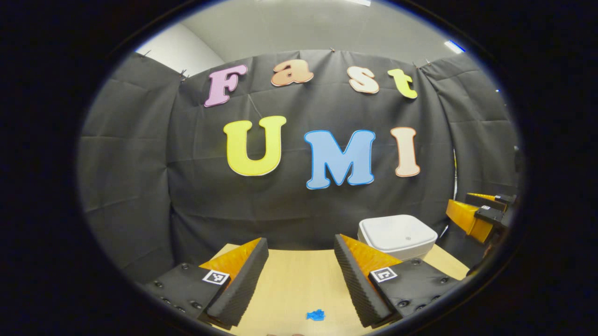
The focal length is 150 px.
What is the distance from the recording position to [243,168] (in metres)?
0.751

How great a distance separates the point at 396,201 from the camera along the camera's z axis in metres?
0.761

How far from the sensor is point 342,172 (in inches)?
29.90

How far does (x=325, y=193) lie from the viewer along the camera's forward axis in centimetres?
77.0

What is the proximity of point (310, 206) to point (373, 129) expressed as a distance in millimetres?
623

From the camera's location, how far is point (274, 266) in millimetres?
569

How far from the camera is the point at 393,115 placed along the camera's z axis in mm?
755

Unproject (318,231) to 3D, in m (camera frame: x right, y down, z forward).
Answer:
(0.115, 0.374, 0.770)

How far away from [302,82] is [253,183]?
2.446 ft

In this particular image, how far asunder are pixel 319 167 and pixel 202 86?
106.1cm

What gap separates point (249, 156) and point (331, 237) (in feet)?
2.273

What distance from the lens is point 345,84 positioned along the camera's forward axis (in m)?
0.772

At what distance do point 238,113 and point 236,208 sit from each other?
619 millimetres

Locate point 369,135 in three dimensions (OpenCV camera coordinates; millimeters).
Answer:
(411, -240, 766)

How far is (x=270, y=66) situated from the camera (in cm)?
76.7

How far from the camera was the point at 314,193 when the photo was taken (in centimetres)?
76.8

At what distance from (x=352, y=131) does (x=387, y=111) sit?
0.323 metres

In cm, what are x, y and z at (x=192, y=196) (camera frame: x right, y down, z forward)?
(-65.9, 17.2, 74.9)
